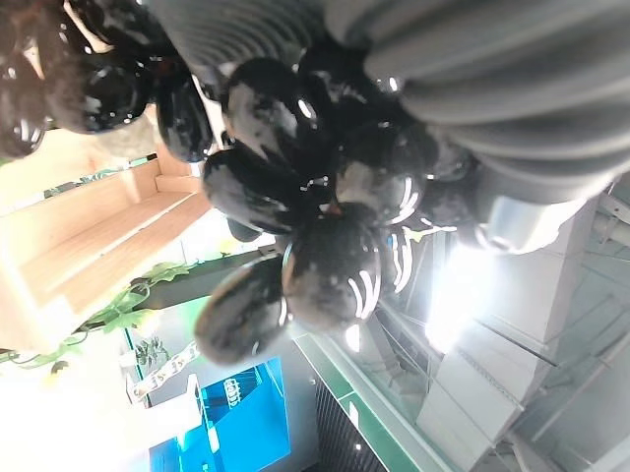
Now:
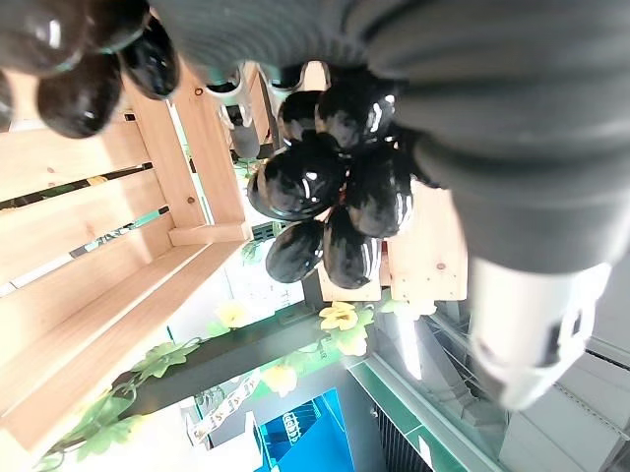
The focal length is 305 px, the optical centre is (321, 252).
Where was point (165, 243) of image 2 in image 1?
[152, 187]
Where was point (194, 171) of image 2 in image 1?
hidden
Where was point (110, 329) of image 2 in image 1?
[118, 248]
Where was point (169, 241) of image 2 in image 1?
[155, 186]
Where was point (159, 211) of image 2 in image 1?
[148, 157]
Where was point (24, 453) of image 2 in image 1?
[76, 316]
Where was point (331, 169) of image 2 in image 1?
moved
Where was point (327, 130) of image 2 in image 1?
moved
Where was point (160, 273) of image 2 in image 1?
[151, 212]
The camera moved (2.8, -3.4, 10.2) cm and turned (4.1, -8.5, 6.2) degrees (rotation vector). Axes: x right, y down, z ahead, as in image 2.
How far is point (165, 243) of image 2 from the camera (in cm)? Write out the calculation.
In image 1: (152, 187)
Lens distortion: small
Corrected for the turn = (152, 187) rotated by (-4.1, 8.5, -6.2) degrees = (204, 228)
Shift in x = 204 − 165 = 39 px
Pixels from centre = 204 − 321 = -117 px
Depth = (focal length × move right − pixels from centre × move ahead) / shift = (305 × 2.8 − (-117) × 10.2) / 39 = (854 − (-1193.4)) / 39 = 2047.4 / 39 = 52.5 cm
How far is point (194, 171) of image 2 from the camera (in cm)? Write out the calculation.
In image 1: hidden, so can't triangulate
Depth ≈ 50.5 cm
